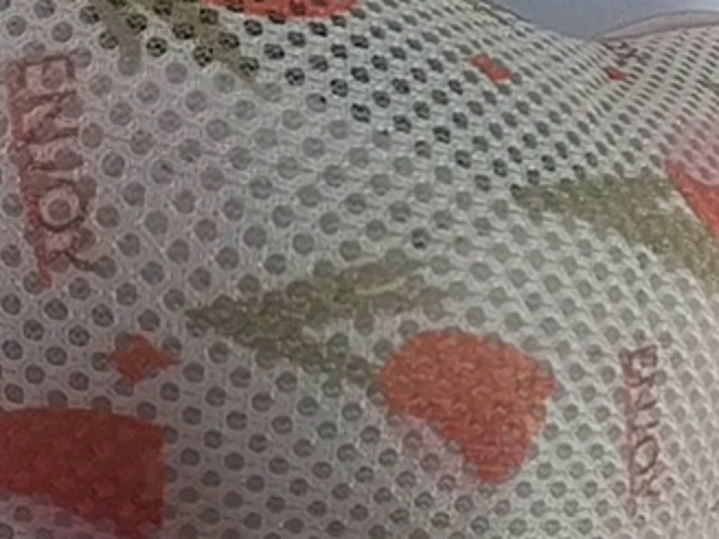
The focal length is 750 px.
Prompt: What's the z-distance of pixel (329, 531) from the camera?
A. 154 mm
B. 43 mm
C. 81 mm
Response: C.

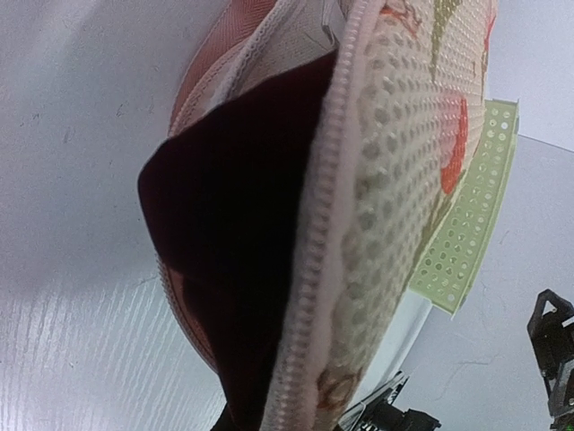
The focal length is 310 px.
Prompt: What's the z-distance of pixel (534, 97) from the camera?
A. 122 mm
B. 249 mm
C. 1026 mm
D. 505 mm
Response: D.

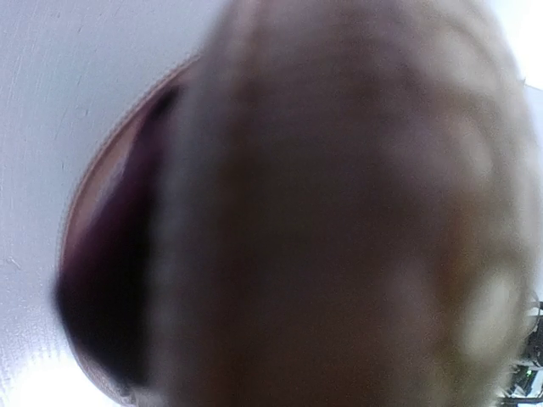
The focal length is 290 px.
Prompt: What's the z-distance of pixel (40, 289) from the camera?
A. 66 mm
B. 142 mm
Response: A.

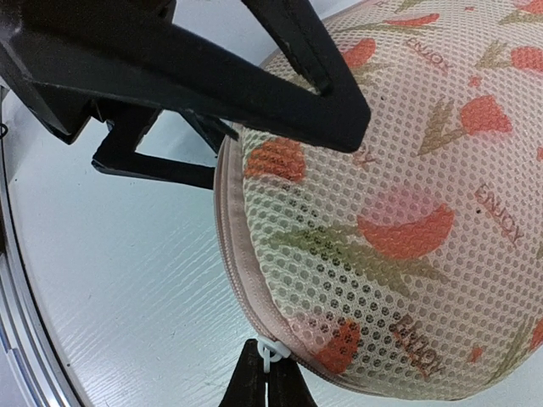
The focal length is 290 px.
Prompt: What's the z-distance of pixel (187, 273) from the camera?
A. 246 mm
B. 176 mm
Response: B.

